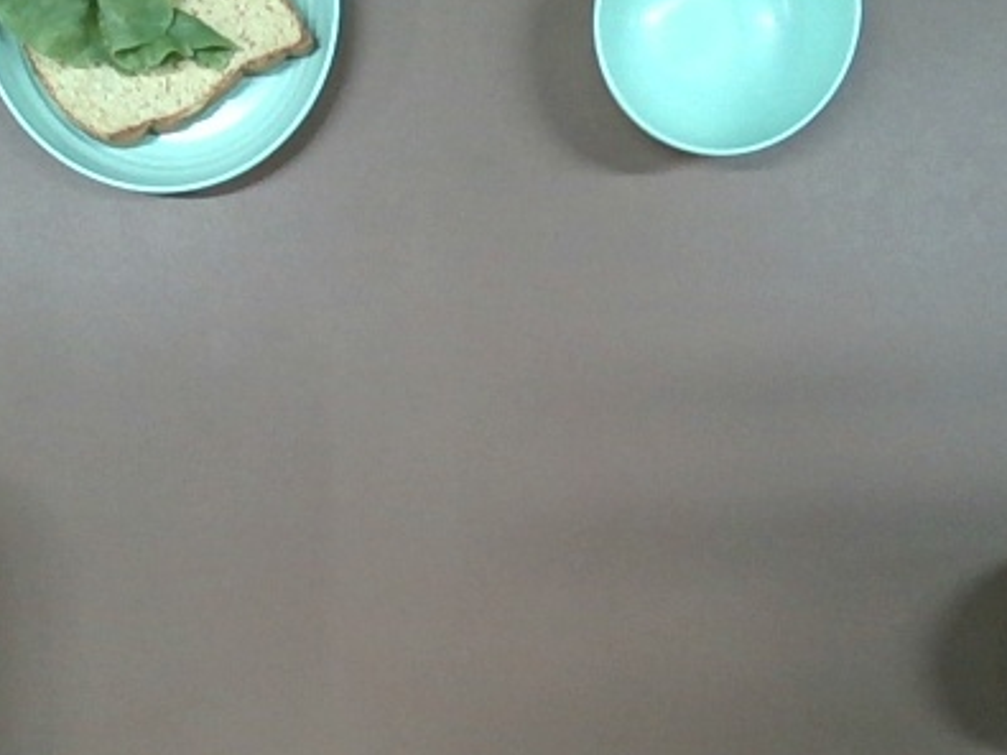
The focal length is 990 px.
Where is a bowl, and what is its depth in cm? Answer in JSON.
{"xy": [730, 3], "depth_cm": 53.7}
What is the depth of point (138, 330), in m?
0.586
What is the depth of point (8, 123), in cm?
56.5
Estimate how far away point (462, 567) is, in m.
0.610
